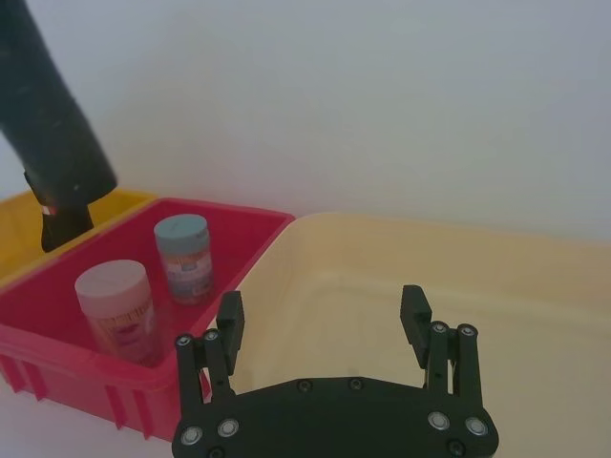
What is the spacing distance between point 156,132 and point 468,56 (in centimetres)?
36.7

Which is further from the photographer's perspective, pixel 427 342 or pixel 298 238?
pixel 298 238

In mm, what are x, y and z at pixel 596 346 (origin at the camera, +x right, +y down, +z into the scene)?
(260, 106, 334)

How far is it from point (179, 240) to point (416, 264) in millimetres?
240

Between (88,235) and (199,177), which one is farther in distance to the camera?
(199,177)

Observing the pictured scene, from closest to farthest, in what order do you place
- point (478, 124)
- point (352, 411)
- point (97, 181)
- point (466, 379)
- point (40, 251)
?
point (352, 411) < point (466, 379) < point (97, 181) < point (478, 124) < point (40, 251)

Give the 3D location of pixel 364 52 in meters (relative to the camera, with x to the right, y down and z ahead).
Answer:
(0.054, -0.167, 0.353)

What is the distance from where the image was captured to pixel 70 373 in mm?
223

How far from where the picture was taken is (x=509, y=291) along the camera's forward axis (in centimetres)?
38.1

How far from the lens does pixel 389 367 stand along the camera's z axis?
0.32m

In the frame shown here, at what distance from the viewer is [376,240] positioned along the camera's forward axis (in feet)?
1.31

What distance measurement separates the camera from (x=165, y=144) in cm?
48.0

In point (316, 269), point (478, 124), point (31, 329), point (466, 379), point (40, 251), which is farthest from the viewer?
point (40, 251)

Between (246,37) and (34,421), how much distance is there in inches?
15.04

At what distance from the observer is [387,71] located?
0.35 metres

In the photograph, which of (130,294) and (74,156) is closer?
(74,156)

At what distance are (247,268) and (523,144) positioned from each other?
27.3cm

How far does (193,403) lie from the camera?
0.406 ft

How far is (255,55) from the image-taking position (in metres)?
0.39

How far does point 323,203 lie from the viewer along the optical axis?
451mm

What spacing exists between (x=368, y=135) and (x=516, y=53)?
14.7 cm

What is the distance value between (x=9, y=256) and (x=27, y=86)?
33.2 centimetres

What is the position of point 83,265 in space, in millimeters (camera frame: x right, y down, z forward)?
(-209, 34, 348)
